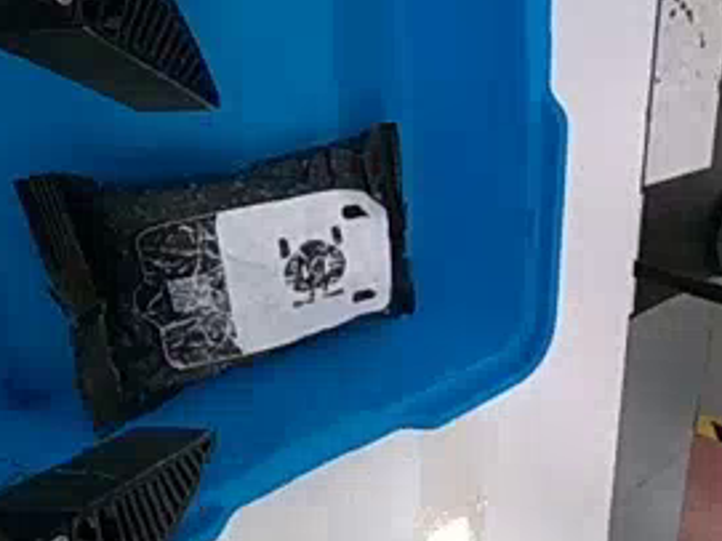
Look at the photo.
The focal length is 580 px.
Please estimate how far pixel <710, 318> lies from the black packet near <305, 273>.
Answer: My estimate is 241.1 cm.
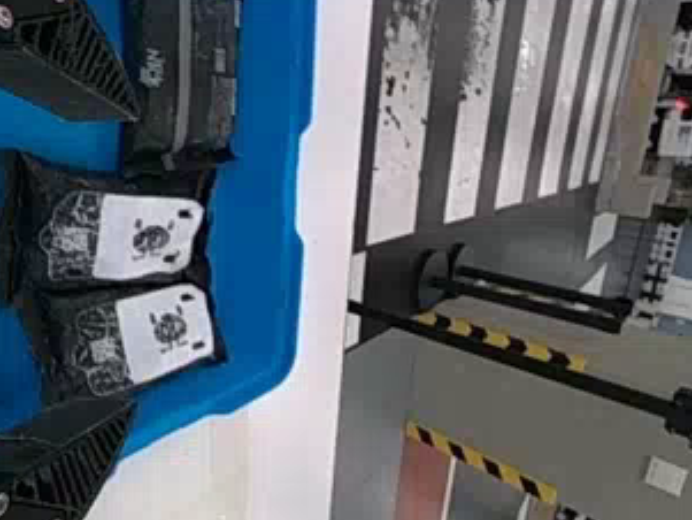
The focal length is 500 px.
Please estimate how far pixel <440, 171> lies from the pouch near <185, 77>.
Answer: My estimate is 225.0 cm.
